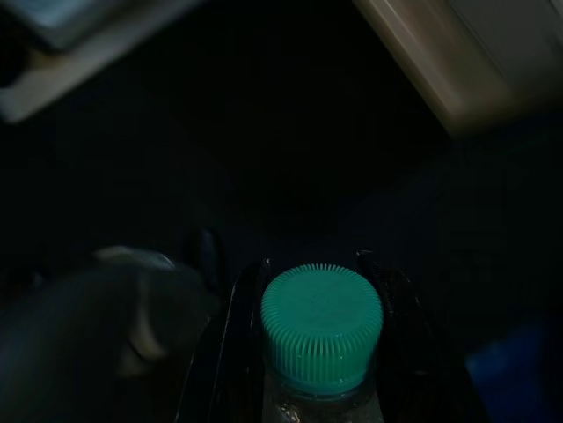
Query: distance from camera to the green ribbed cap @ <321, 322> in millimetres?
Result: 70 mm
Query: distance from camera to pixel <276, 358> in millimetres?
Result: 71 mm
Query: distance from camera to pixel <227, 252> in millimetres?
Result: 618 mm
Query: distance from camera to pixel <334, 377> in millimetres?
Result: 68 mm
